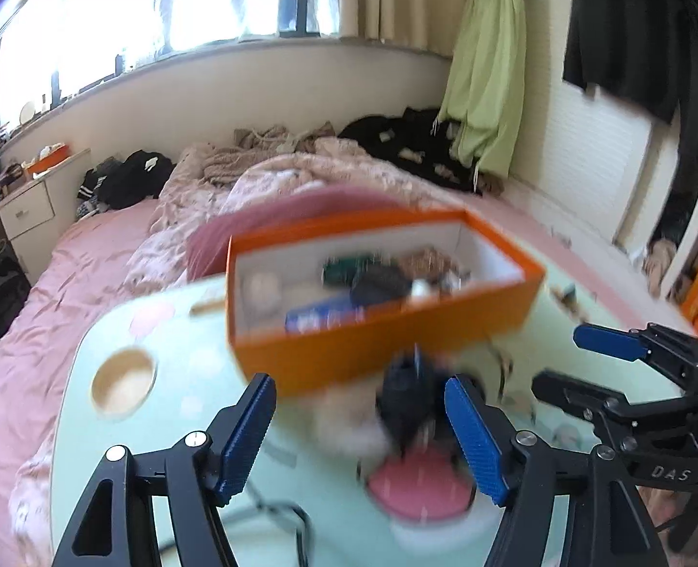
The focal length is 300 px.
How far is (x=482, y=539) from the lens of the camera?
106 millimetres

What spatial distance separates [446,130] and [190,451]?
1319 millimetres

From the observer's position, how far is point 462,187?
1067 mm

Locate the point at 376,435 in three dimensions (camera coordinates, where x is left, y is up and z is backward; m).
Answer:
(-0.014, -0.080, -0.142)

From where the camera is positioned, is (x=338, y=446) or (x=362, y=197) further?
(x=362, y=197)

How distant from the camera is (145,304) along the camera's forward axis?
0.871 feet

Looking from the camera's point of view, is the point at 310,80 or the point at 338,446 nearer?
the point at 338,446

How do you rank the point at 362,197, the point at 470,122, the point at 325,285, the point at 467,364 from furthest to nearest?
the point at 470,122
the point at 362,197
the point at 325,285
the point at 467,364

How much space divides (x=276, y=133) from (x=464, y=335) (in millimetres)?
1210

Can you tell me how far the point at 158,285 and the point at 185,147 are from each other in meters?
0.946

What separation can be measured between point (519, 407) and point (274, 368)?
0.171 meters

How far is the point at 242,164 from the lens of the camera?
961mm

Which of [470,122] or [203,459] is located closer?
[203,459]

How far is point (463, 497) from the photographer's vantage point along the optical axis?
129 mm

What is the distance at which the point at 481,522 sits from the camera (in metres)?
0.114

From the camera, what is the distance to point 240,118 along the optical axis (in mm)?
1094

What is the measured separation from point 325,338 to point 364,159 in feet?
2.981

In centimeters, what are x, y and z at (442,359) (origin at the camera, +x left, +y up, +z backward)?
(-7.0, -5.7, -21.1)

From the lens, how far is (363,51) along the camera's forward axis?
1.038 m

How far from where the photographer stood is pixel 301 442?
0.163 metres

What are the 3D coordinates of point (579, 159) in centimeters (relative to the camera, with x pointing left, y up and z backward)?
(-73.6, 41.8, -68.6)

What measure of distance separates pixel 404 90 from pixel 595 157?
92.2 cm

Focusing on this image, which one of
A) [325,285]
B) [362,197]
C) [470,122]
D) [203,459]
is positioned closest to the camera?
[203,459]
